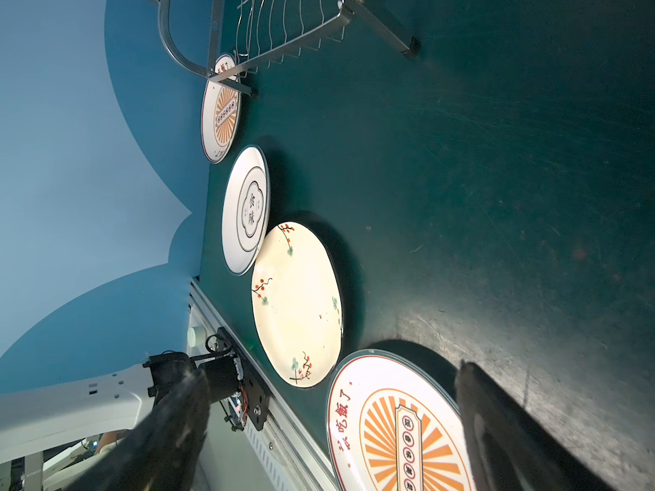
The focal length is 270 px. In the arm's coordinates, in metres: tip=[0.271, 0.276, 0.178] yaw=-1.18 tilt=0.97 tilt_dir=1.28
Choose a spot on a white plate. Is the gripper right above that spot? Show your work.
White plate: pixel (297, 309)
Going straight down, the gripper lands at: (488, 308)
Gap right in the image: about -0.232 m
Gap up in the image: about -0.034 m
Image right, in the arm's axes = (cos(yaw), sin(yaw)) = (cos(-1.18), sin(-1.18)) = (0.381, -0.925)
Image up, in the arm's axes = (-sin(yaw), cos(yaw)) = (0.925, 0.381)
Move = gap right * image right + gap up * image up = -0.232 * (0.381, -0.925) + (-0.034) * (0.925, 0.381) = (-0.120, 0.202) m
Target = tip + move = (0.271, 0.276) + (-0.120, 0.202) = (0.151, 0.478) m
Distance to move = sqrt((-0.120)^2 + 0.202^2) = 0.235 m
Lined up (within 0.02 m)? 0.235 >= 0.02, so no
